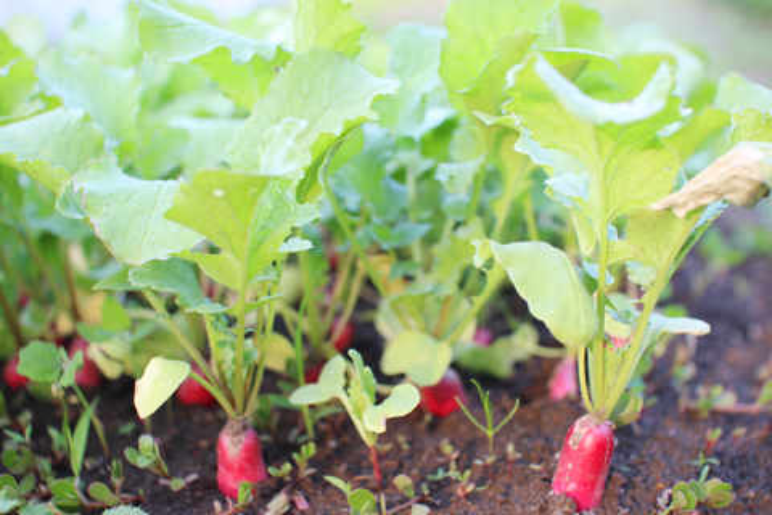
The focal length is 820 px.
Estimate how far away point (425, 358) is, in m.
0.379
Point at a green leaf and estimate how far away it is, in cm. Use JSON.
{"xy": [309, 107], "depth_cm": 31.8}
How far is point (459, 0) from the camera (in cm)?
34.1
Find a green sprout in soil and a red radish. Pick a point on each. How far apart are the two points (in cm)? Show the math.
Green sprout in soil: at (359, 399), depth ≈ 32.6 cm
Red radish: at (238, 457), depth ≈ 34.2 cm
Gap in the image plane ≈ 5.7 cm
Depth gap = 34.2 - 32.6 = 1.6 cm
Total distance = √(gap in the image plane² + depth gap²) = √(5.7² + 1.6²) = 5.9 cm
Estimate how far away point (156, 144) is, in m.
0.401
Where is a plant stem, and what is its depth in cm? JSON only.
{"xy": [644, 321], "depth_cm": 30.4}
